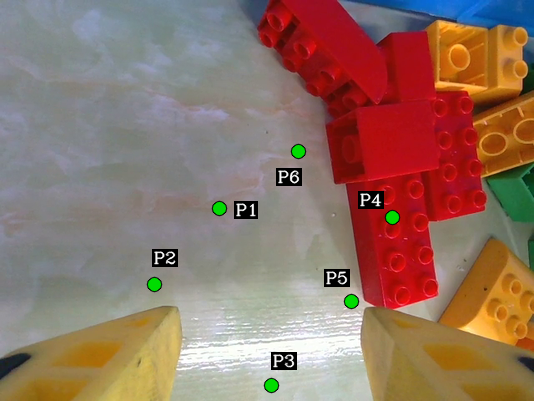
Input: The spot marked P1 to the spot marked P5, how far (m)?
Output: Straight line: 0.085 metres.
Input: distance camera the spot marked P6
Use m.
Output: I'd estimate 0.166 metres.
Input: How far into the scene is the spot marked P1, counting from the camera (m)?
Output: It's 0.156 metres away.
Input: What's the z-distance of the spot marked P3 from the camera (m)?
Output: The spot marked P3 sits about 0.161 metres away.
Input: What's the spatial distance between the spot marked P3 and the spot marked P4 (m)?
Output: approx 0.101 metres
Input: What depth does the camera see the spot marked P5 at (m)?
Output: Depth: 0.172 metres.
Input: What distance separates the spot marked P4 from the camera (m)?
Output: Looks like 0.155 metres.
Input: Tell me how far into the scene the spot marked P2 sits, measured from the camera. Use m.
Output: I'd estimate 0.148 metres.
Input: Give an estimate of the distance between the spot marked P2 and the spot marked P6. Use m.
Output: About 0.094 metres apart.
